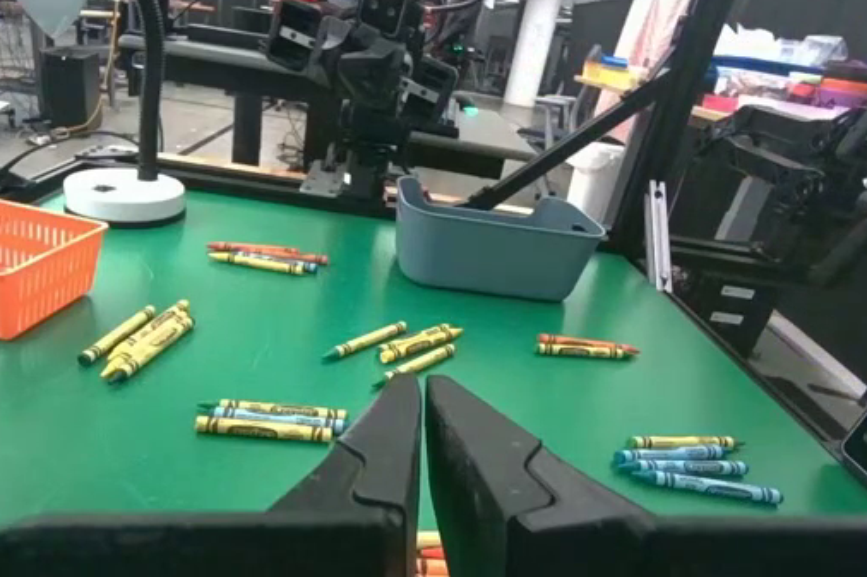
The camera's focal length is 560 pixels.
<question>Which is horizontally closer to the right edge of the image, the yellow crayon located at x=146, y=314 or the grey-blue crayon located at x=689, y=452?</question>
<answer>the grey-blue crayon</answer>
<question>If you walked around to the far side and faced the camera, would the grey-blue crayon located at x=689, y=452 be on your left or right relative to the yellow crayon located at x=146, y=314?</question>
<answer>left</answer>
